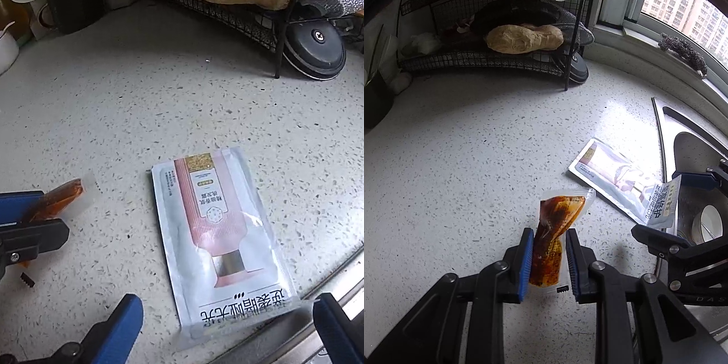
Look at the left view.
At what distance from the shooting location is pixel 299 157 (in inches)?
6.64

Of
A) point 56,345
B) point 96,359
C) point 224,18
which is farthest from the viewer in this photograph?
point 224,18

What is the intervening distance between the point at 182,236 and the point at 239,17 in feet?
0.743

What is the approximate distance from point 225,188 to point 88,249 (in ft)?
0.326

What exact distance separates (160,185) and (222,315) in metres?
0.091

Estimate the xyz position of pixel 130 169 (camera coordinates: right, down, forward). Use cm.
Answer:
(-3.7, -0.9, 18.3)

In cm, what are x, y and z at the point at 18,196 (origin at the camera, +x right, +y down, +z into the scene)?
(-10.8, 0.4, 14.1)

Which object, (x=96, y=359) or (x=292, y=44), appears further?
(x=292, y=44)

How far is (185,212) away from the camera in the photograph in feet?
0.512

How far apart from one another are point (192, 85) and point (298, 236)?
0.528 ft

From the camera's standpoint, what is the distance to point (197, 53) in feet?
0.826

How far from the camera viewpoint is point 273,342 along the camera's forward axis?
0.102 meters

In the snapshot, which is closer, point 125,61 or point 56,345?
point 56,345

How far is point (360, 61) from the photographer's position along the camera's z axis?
229mm

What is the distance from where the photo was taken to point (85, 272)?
149 mm

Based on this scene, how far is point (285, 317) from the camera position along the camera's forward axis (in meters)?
0.111

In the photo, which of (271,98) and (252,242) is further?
(271,98)

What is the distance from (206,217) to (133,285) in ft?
0.199

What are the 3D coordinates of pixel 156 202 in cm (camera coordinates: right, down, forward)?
(-1.7, 1.3, 16.6)

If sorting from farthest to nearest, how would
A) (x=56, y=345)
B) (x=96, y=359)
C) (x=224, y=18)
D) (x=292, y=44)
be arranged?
(x=224, y=18), (x=292, y=44), (x=56, y=345), (x=96, y=359)

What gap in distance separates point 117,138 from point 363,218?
194 mm

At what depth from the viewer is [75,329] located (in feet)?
0.430

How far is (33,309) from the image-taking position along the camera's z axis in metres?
0.141
